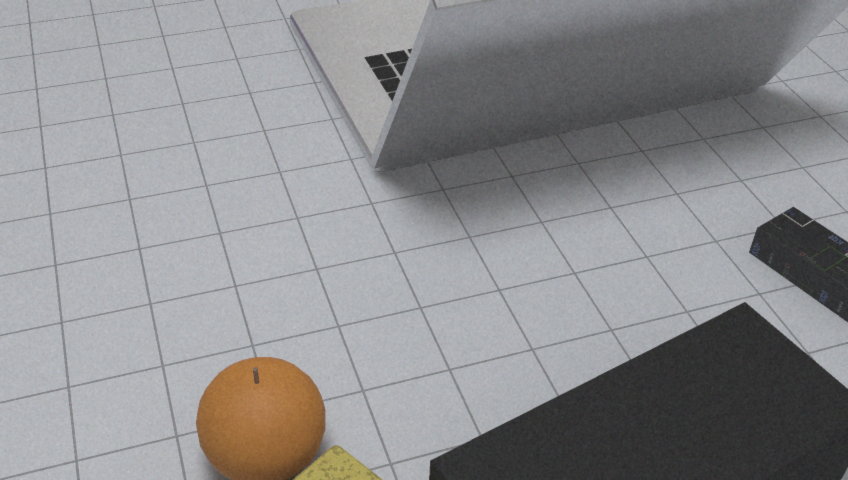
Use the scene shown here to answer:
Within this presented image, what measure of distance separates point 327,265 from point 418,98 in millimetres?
126

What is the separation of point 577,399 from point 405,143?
262mm

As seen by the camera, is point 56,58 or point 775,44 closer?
point 775,44

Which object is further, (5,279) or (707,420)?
(5,279)

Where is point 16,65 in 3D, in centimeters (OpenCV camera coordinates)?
(-33.8, -14.5, 83.8)

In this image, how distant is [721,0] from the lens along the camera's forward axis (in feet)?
2.132

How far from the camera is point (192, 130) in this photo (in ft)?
2.552

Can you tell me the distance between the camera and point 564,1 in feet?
1.911

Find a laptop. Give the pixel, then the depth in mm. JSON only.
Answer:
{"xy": [537, 64], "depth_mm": 654}

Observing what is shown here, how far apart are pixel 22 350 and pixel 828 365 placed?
488 millimetres

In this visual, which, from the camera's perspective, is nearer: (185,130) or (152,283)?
(152,283)

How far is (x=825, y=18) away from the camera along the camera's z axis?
73.7 centimetres

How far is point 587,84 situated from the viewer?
714mm

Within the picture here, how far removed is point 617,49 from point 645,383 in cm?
24.9

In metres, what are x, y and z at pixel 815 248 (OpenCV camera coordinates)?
(0.256, 0.006, 0.661)

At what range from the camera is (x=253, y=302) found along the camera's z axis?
25.31 inches

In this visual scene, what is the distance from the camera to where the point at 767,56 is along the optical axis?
2.541 feet

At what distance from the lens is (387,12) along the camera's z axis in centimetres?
89.8
